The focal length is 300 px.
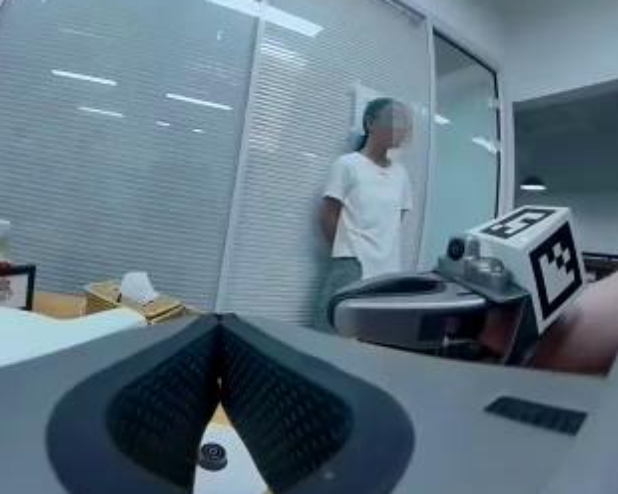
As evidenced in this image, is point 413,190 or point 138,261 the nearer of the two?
point 138,261

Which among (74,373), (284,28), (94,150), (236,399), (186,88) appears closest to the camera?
(74,373)

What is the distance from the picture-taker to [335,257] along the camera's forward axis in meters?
1.401

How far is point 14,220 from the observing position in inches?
29.05

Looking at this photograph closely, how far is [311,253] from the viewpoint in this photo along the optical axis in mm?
1396

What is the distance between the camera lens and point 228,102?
3.493 ft

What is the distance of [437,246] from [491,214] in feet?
2.264

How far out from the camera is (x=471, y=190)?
6.802ft

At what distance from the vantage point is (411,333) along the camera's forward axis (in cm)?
21.4

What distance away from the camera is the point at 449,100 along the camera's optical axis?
185.1 cm

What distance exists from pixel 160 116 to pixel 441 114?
5.538 feet

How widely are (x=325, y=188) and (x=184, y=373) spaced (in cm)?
130.8

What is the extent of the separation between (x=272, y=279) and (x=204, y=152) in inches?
23.93

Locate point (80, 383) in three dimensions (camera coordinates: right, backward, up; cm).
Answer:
(-4.8, -5.5, -3.4)

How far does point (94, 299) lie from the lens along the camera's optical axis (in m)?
0.513

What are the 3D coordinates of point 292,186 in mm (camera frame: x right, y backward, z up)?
(-67, -1282, 256)

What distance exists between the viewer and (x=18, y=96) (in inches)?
25.20

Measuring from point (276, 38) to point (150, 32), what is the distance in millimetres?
558

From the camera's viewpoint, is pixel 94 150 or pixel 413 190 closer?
pixel 94 150

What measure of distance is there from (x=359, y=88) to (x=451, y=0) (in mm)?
1313

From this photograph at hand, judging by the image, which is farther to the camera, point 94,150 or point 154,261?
point 154,261

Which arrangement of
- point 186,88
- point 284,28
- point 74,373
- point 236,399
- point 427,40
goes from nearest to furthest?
point 74,373, point 236,399, point 186,88, point 284,28, point 427,40

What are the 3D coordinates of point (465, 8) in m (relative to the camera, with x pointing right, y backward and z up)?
(1.327, -1.842, 1.672)
